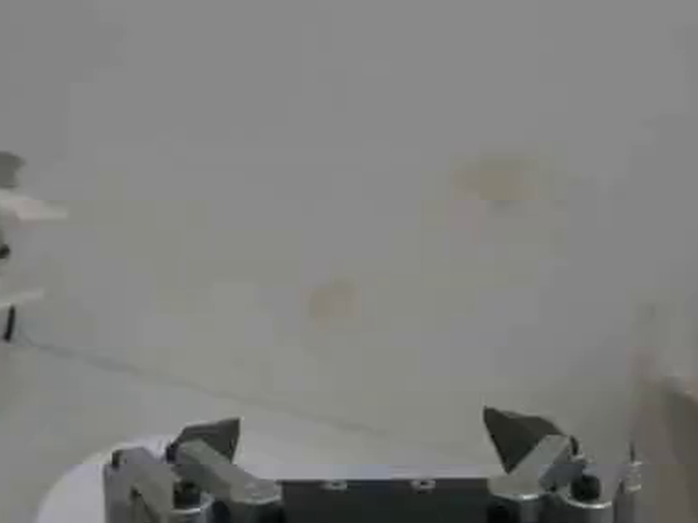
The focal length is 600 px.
Distance of point <621, 39> from camera < 300 mm? True or false?
False.
What distance separates point <594, 83> from the camera in mm?
661 mm.
What is the distance between the camera and point <144, 333> in mm?
691 mm.
What's the camera's distance to point <146, 44> in mm?
667 mm.
How far off is point <689, 239> from whoever took this picture in mm?
670 mm.
Compute the norm of the vector from point <594, 83> to point <146, 44>. Measure in mm.
495 mm.
What is the depth value of point <627, 356> in mm?
680 mm.
What is the distance between the camera and point <649, 72> in mm?
658 mm.
